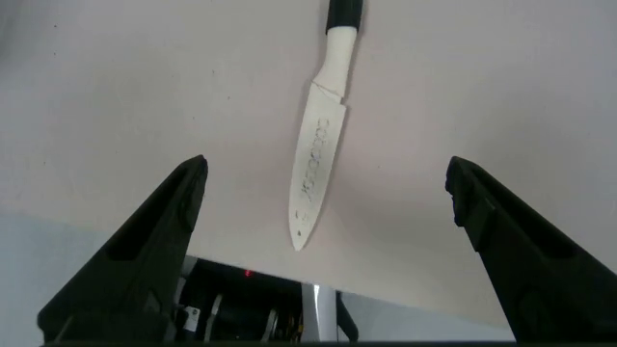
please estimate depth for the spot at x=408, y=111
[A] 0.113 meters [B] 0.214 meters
[B]
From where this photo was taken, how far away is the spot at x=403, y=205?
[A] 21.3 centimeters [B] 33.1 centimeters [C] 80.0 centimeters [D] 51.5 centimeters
[A]
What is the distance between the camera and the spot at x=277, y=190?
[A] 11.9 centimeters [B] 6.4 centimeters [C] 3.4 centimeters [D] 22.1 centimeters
[D]
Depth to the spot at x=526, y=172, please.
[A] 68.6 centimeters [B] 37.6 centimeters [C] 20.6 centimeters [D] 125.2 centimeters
[C]
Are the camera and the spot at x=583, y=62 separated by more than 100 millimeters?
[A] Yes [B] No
[A]
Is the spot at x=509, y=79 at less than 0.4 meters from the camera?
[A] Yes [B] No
[A]
